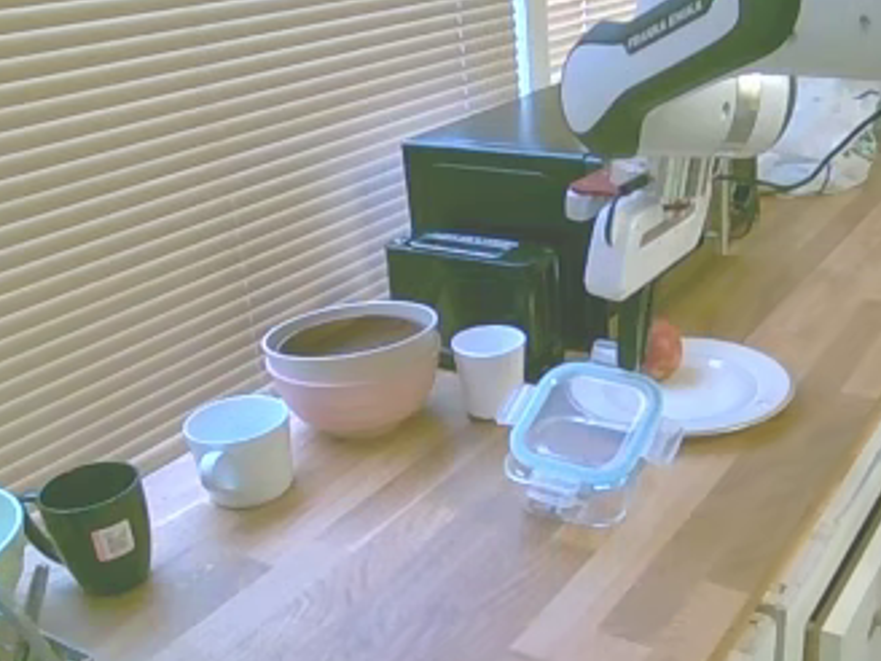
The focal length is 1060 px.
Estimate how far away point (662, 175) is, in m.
0.894
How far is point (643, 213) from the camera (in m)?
0.884
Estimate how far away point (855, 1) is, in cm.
58.6
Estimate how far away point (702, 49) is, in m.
0.660
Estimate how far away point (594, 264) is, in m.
0.889
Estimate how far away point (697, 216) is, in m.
1.009
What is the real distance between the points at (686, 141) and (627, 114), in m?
0.067
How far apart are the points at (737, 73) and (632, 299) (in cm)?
33.3
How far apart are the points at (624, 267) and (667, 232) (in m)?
0.090
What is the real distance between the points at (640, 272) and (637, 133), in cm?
17.4
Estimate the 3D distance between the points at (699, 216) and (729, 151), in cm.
20.3
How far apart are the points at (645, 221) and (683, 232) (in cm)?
10.5
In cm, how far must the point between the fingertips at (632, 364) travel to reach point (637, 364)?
1.3
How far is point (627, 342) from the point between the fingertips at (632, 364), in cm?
2.8
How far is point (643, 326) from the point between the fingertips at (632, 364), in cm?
5.0
